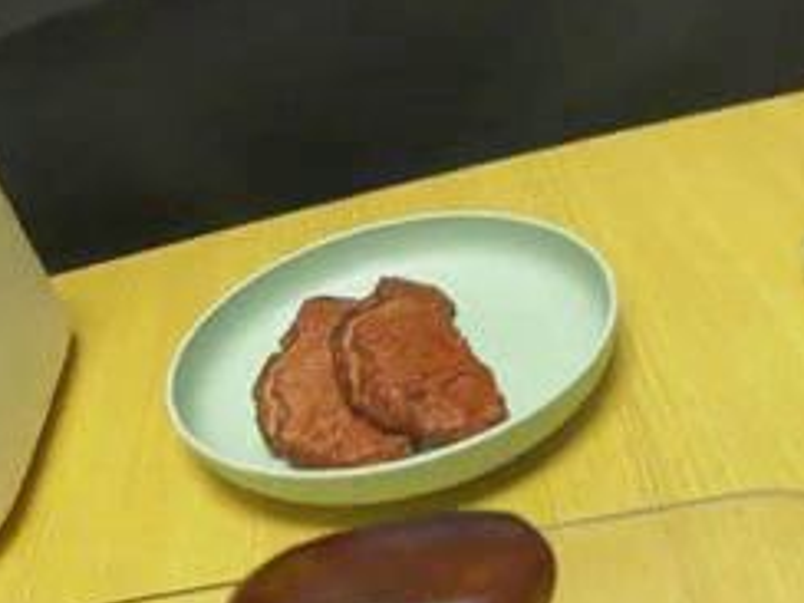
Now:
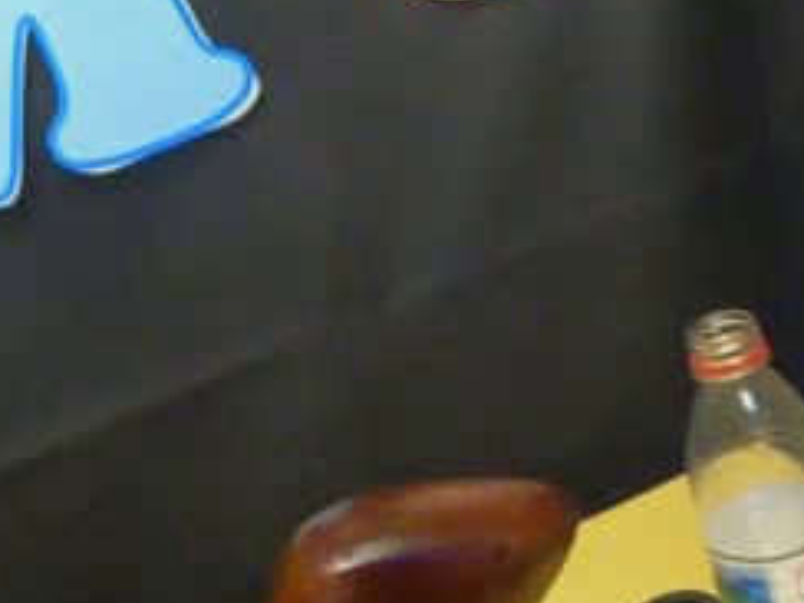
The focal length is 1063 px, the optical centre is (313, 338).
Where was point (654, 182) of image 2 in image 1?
out of view
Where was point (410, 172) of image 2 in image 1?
out of view
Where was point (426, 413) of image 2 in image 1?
out of view
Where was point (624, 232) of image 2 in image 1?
out of view
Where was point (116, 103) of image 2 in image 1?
out of view
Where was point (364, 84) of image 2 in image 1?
out of view
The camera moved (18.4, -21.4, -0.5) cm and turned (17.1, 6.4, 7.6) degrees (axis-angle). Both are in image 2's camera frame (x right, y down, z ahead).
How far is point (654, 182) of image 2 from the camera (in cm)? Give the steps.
Match in image 1: out of view, so can't triangulate
Depth by eye ≈ 76.1 cm
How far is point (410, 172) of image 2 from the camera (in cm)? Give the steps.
Match in image 1: out of view, so can't triangulate
Depth by eye ≈ 74.6 cm
